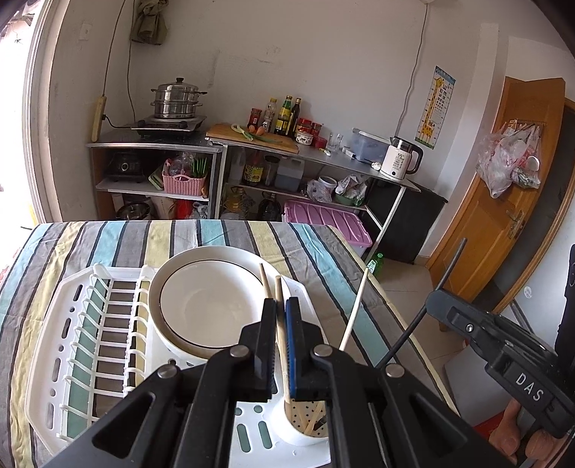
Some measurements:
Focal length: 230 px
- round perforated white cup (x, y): x=302, y=423
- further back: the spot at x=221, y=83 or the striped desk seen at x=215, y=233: the spot at x=221, y=83
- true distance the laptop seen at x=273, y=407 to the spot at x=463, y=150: no laptop in view
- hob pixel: x=168, y=124
